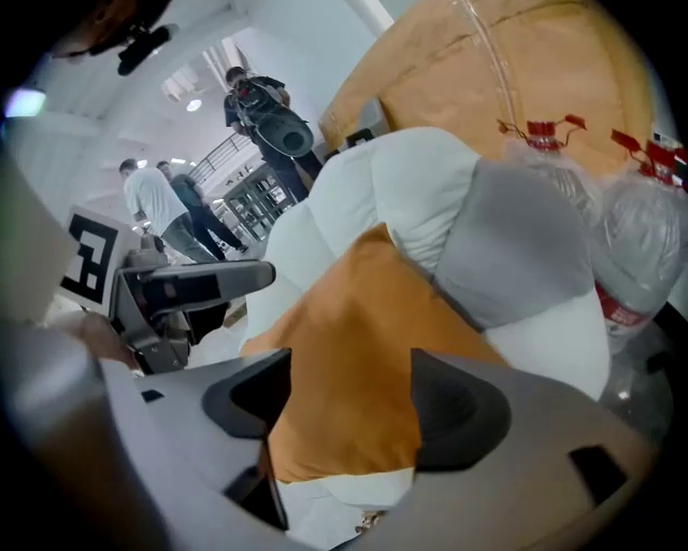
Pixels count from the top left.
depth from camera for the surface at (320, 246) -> It's roughly 19.3 in from the lens.
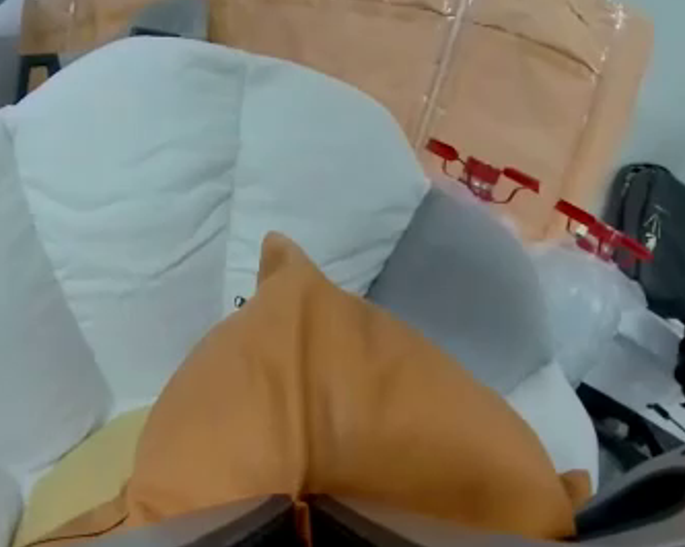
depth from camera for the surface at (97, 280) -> It's roughly 9.0 in from the lens.
